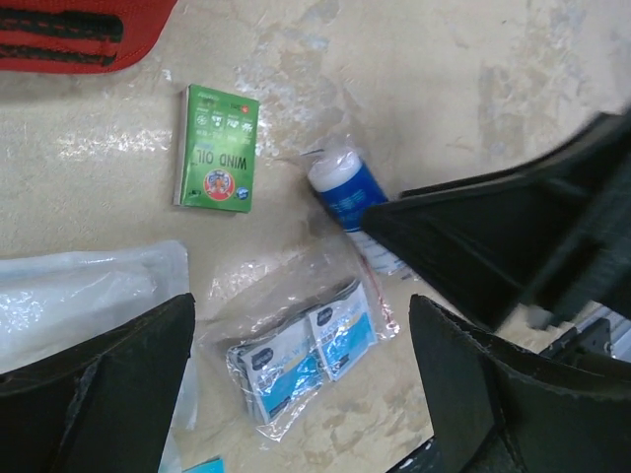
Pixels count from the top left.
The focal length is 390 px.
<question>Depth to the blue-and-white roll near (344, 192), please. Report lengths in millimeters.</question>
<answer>214 millimeters</answer>
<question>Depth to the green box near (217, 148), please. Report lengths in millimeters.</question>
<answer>184 millimeters</answer>
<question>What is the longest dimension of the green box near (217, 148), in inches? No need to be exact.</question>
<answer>2 inches</answer>
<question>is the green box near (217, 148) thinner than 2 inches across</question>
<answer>yes</answer>
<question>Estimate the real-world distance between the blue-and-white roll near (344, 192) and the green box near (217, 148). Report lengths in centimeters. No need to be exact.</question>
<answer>7 centimeters</answer>
